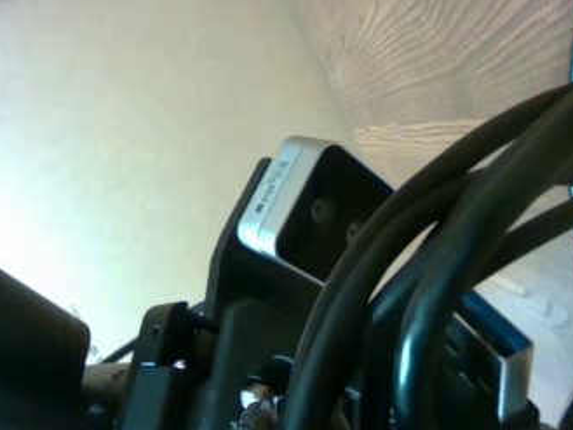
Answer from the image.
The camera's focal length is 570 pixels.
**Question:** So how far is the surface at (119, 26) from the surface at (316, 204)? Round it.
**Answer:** around 79 cm

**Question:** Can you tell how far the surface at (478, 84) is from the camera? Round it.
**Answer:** around 39 cm

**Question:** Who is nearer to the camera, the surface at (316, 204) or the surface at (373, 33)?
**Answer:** the surface at (316, 204)

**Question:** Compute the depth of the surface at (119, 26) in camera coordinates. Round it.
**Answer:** around 87 cm

